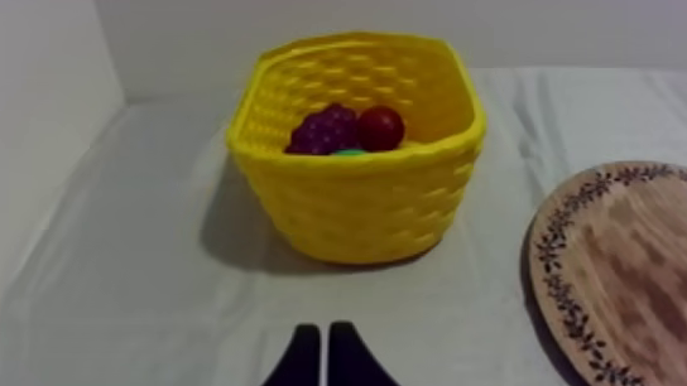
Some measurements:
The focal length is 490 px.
**In a right-to-left scan of the image, is the cloth @ (115, 303) met before or after the midpoint?
A: before
B: after**
B

**Counting pixel columns from the left edge, does the cloth @ (115, 303) come before the middle column?
A: no
B: yes**
B

